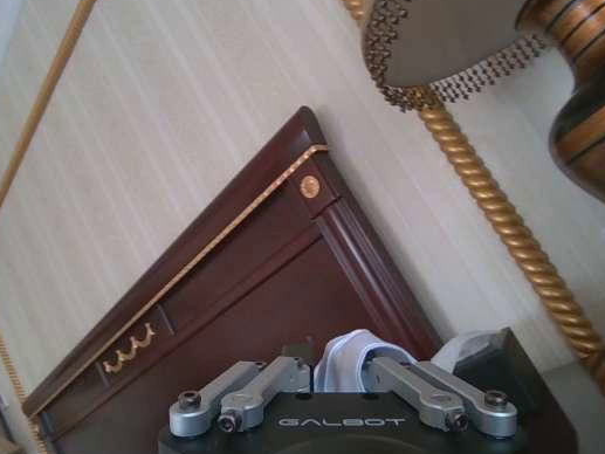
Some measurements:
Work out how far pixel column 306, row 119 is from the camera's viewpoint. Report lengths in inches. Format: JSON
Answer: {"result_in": 35.0}
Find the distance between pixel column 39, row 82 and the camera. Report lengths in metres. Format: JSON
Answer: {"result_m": 1.604}
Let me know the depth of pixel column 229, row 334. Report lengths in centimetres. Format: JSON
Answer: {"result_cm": 112.2}
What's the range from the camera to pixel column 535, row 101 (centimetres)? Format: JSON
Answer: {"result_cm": 69.5}
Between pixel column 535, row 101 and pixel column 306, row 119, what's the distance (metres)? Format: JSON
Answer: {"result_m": 0.395}
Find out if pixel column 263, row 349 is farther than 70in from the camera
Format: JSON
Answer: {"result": false}
